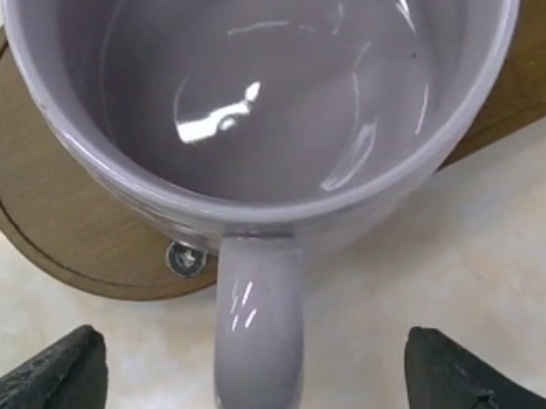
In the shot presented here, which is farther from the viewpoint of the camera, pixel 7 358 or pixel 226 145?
pixel 7 358

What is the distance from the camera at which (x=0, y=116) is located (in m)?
0.21

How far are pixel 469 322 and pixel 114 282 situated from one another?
11.5 cm

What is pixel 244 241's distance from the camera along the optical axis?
5.15 inches

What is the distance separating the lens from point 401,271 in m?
0.23

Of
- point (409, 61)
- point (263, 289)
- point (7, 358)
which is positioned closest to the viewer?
point (263, 289)

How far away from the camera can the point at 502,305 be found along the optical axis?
0.765 ft

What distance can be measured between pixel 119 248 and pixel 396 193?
10.4cm

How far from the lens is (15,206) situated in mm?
208

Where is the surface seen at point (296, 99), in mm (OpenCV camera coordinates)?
(6, -29, 199)

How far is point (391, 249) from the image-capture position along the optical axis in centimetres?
23.4

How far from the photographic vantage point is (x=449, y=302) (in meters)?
0.23

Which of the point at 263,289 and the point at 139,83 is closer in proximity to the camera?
the point at 263,289

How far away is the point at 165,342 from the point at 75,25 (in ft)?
0.37

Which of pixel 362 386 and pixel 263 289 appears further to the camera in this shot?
pixel 362 386

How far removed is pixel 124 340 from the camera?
0.758 ft

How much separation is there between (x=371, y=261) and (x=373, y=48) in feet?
0.24

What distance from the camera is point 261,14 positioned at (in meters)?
0.20

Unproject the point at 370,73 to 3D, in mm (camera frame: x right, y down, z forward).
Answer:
(27, -35, 197)

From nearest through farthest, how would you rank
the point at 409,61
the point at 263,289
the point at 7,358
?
the point at 263,289 < the point at 409,61 < the point at 7,358

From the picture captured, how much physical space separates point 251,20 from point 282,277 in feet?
0.30

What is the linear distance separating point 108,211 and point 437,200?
0.11 m

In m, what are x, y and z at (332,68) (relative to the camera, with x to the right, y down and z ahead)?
(0.016, -0.037, 0.198)
